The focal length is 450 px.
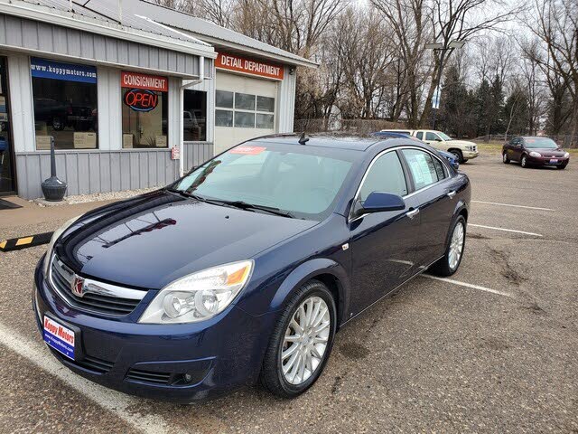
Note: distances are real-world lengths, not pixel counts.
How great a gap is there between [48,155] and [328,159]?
21.2ft

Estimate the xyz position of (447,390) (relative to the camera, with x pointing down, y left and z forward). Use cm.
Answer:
(111, -102, 293)

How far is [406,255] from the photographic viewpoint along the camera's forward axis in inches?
152

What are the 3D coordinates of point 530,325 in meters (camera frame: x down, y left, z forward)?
(0.95, -2.12, 3.99)

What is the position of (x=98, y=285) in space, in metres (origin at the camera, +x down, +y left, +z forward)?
(0.35, 0.98, 2.35)

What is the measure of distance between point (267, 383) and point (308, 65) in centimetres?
1492

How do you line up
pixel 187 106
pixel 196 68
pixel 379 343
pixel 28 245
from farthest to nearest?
pixel 187 106 > pixel 196 68 > pixel 28 245 > pixel 379 343

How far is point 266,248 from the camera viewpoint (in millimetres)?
2561

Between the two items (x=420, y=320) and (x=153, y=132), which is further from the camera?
(x=153, y=132)

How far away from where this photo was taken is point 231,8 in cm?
3331

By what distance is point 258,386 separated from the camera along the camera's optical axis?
2.65 meters

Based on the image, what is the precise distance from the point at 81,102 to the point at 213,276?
7.46 metres

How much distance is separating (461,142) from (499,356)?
70.9ft

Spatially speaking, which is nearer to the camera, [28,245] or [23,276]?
[23,276]

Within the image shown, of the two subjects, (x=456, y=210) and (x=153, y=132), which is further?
(x=153, y=132)

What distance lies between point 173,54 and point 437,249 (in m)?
7.10

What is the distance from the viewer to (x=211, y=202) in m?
3.36

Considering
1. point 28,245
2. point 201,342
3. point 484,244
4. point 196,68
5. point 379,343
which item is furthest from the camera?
point 196,68

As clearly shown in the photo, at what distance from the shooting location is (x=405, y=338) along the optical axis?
3594 millimetres

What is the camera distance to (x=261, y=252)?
251 centimetres

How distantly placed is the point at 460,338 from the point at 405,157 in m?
1.63

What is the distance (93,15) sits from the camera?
8148 mm

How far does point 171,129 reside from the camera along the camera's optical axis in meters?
10.3
